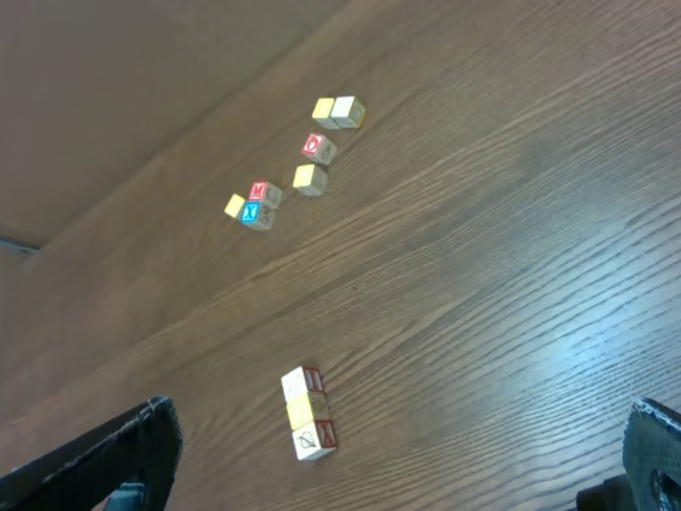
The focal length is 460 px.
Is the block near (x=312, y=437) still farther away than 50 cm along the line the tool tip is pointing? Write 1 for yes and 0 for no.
0
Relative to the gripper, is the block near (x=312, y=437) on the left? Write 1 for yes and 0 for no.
1
